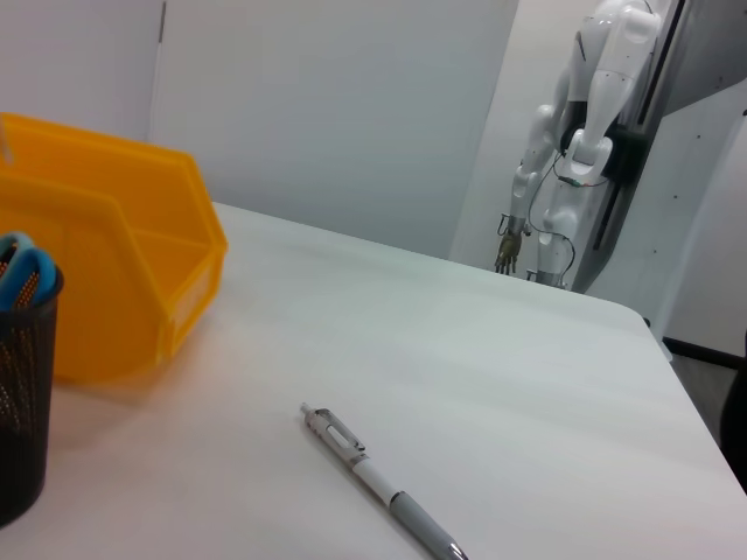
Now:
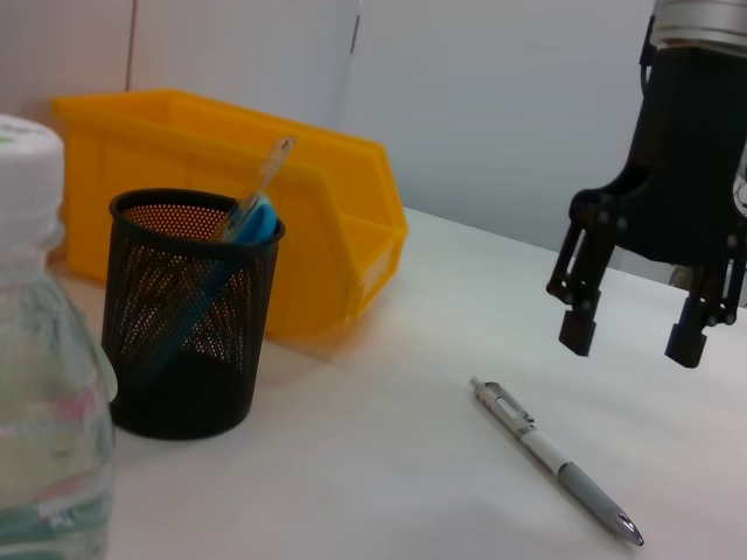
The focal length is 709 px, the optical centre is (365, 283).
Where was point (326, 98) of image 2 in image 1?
[133, 93]
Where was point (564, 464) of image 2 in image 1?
[395, 494]
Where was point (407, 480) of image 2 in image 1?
[231, 542]
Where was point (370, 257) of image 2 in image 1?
[182, 286]
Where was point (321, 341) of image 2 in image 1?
[133, 381]
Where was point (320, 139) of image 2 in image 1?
[118, 151]
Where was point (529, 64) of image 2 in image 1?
[347, 56]
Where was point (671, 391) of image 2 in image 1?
[497, 389]
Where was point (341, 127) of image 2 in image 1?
[154, 123]
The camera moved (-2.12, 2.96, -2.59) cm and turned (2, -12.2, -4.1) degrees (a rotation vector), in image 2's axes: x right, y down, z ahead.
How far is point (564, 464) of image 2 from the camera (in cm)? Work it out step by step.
Same point in image 1: (395, 494)
Lens distortion: small
Corrected for the turn = (395, 494) rotated by (-2, 12.2, 4.1) degrees = (534, 535)
Shift in y = 535 - 464 = 71 px
Pixels from centre = 535 - 283 = 252 px
Depth = (focal length × move down - pixels from centre × move ahead) / shift = (709 × 2.96 - 252 × (-2.59)) / 71 = (2098.64 - (-652.68)) / 71 = 2751.32 / 71 = 38.8 cm
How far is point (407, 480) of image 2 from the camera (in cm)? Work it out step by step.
Same point in image 1: (231, 542)
Lens distortion: small
Corrected for the turn = (231, 542) rotated by (-2, 12.2, 4.1) degrees = (364, 560)
Shift in y = 560 - 480 = 80 px
Pixels from centre = 560 - 283 = 277 px
Depth = (focal length × move down - pixels from centre × move ahead) / shift = (709 × 2.96 - 277 × (-2.59)) / 80 = (2098.64 - (-717.43)) / 80 = 2816.07 / 80 = 35.2 cm
